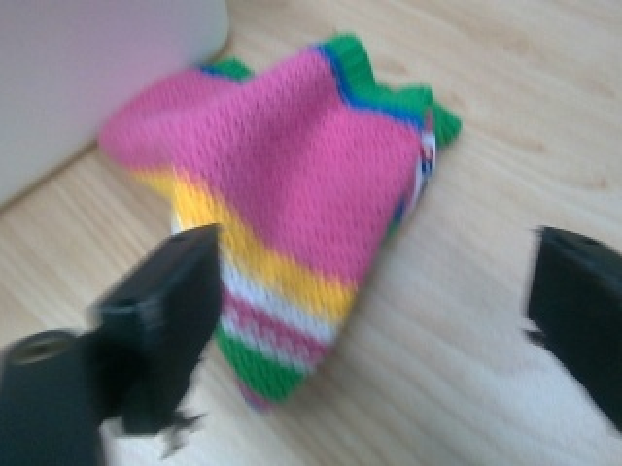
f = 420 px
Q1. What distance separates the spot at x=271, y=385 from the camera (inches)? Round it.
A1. Somewhere near 5 inches.

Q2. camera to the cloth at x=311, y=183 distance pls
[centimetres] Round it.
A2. Maybe 17 centimetres.

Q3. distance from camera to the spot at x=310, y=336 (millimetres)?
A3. Approximately 133 millimetres.

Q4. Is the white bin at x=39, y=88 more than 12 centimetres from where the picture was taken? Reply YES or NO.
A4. YES

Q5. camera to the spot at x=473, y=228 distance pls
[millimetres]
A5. Approximately 187 millimetres.

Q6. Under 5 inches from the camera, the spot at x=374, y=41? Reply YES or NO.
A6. NO

